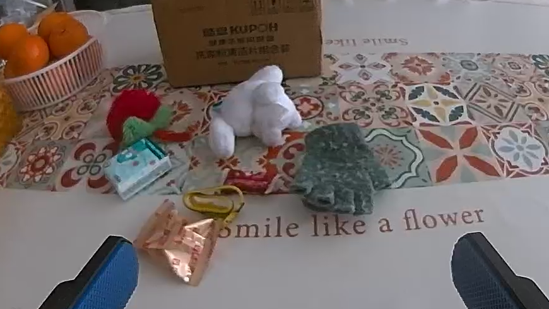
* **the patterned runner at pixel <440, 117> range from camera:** 49.2cm
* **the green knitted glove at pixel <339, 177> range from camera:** 37.7cm
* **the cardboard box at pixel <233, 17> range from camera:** 50.3cm
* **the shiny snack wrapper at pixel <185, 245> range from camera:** 33.5cm
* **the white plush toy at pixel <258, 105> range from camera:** 45.1cm
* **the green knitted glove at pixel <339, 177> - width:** 8.8cm
